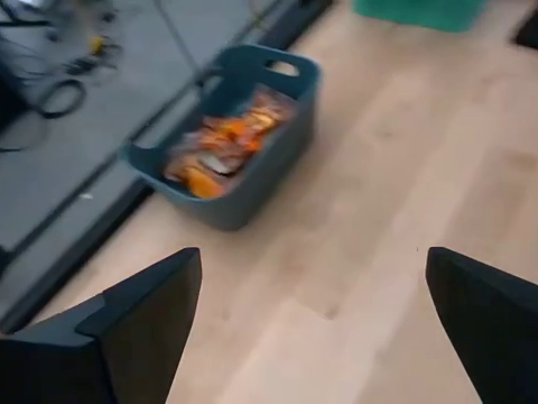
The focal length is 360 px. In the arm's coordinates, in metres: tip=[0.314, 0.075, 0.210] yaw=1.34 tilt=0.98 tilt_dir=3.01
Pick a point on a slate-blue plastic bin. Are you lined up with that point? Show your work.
Slate-blue plastic bin: at (246, 62)
Where the gripper would land if it went straight down: (330, 389)
Gap right in the picture ≈ -0.072 m
Gap up in the picture ≈ 0.344 m
Picture right, in the arm's axes = (cos(yaw), sin(yaw)) = (cos(1.34), sin(1.34)) = (0.229, 0.973)
Picture up, in the arm's axes = (-sin(yaw), cos(yaw)) = (-0.973, 0.229)
Move = gap right × picture right + gap up × picture up = -0.072 × (0.229, 0.973) + 0.344 × (-0.973, 0.229) = (-0.351, 0.009) m
New position = tip + move = (0.314, 0.075) + (-0.351, 0.009) = (-0.037, 0.084) m
Distance to move = √((-0.351)² + 0.009²) = 0.351 m
Lined up (within 0.02 m)? 0.351 ≥ 0.02, so no
